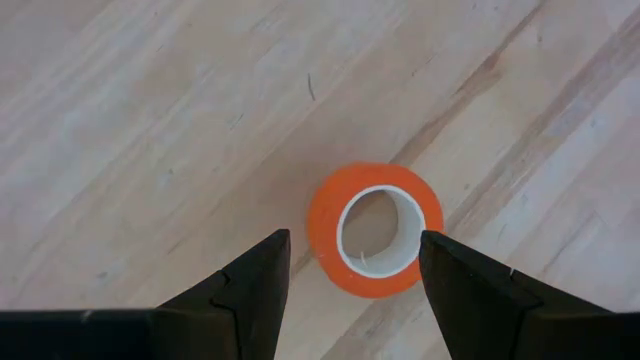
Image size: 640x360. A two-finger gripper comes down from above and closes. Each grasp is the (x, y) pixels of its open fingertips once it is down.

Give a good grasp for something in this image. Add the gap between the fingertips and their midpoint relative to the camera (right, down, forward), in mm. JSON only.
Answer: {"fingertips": [[323, 297], [406, 150]], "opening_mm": 86, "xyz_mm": [22, 21, 166]}

